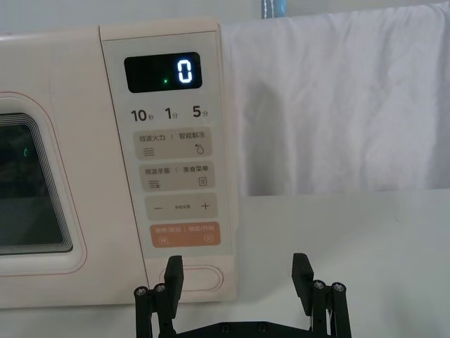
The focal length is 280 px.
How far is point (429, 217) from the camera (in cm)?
39.8
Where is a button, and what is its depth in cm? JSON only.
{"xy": [193, 205], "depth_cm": 22.7}
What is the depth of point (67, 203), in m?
0.233
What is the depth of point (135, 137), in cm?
20.9
